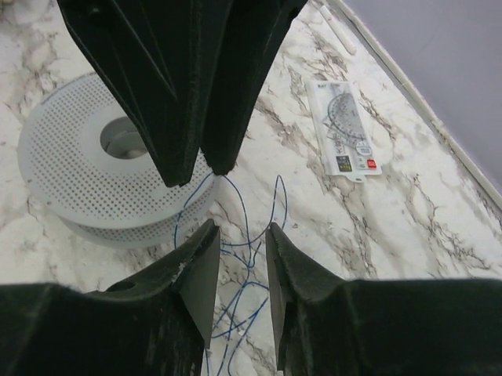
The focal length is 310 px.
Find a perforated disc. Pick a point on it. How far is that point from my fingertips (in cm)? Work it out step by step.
Where the fingertips would meet: pixel (241, 230), depth ~ 14.9 cm
Perforated disc: pixel (86, 164), depth ~ 29.2 cm
Forward = object depth - fingertip depth = 29.2 - 14.9 = 14.3 cm
Right of the fingertips ~ -15.4 cm
Down from the fingertips ~ -4.4 cm
Distance = sqrt(forward**2 + right**2 + down**2) = sqrt(14.3**2 + (-15.4)**2 + (-4.4)**2) = 21.5 cm
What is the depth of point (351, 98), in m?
0.483
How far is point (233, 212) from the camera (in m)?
0.367
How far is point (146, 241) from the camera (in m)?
0.333
